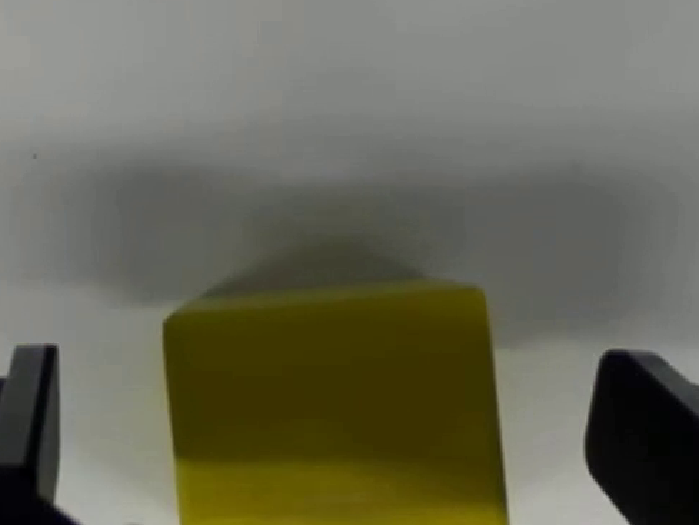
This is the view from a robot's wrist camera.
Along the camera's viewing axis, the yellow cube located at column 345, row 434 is 156 mm out.
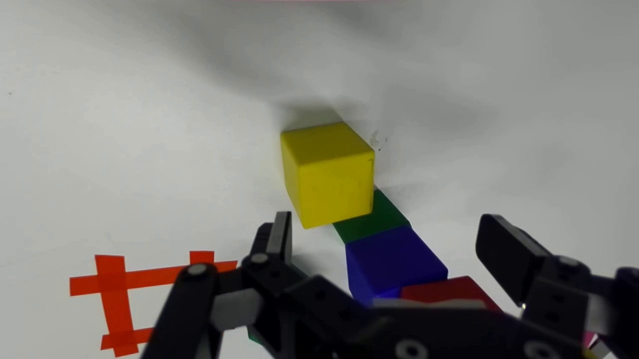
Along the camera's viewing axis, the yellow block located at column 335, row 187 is 214 mm out.
